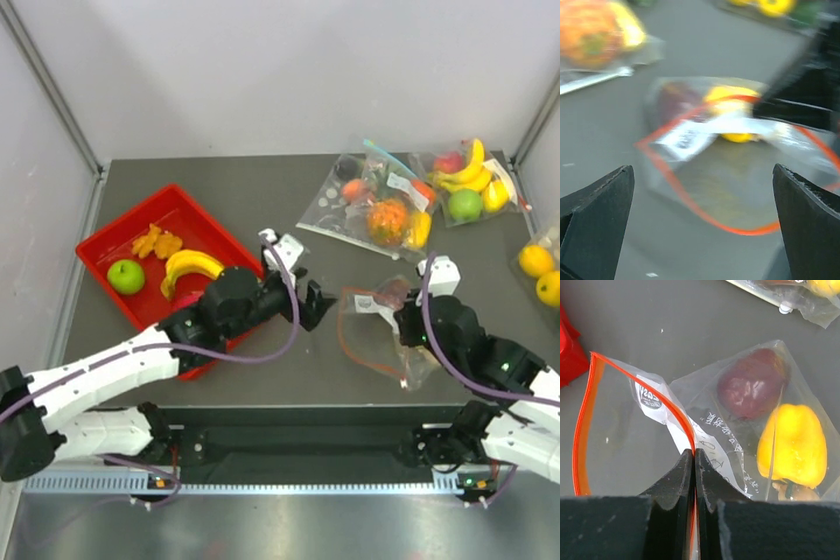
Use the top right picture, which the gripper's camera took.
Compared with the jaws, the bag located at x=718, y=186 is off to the right.
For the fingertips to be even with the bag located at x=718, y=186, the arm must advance 12.1 cm.
